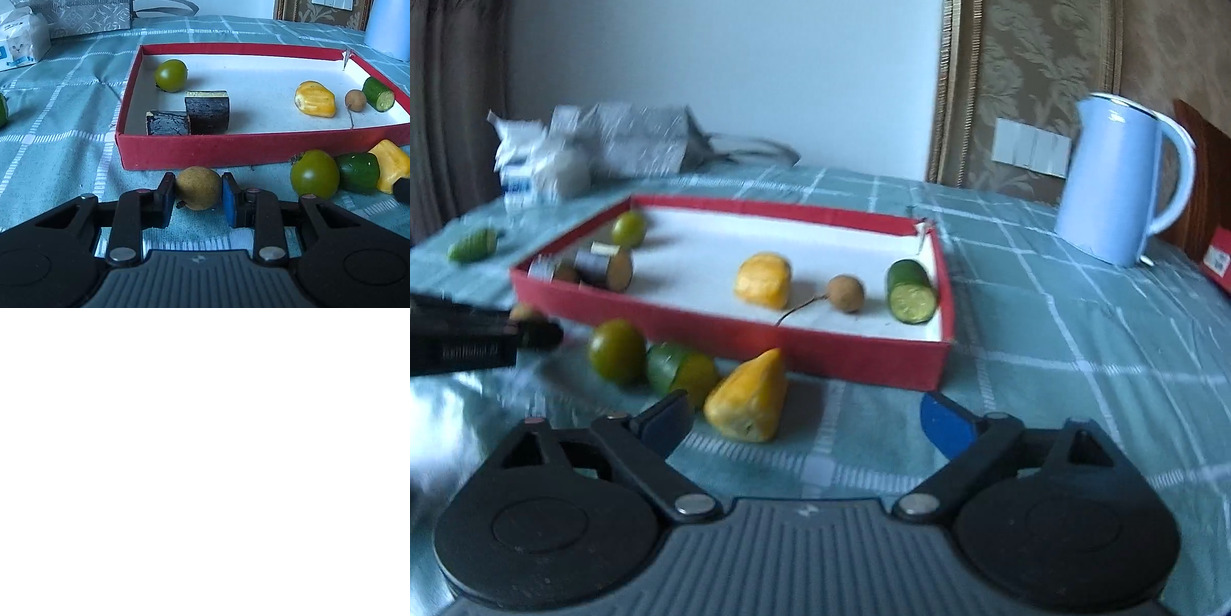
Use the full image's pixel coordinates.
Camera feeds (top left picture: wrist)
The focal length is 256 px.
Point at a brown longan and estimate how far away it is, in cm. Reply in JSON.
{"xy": [198, 187], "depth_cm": 13.5}
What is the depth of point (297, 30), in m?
0.56
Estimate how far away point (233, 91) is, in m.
0.28
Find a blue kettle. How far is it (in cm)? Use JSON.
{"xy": [400, 12], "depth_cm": 44.2}
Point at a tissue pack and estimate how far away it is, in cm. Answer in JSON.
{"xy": [8, 45], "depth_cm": 31.9}
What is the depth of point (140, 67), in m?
0.30
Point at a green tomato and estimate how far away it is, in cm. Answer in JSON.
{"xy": [171, 75], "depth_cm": 26.1}
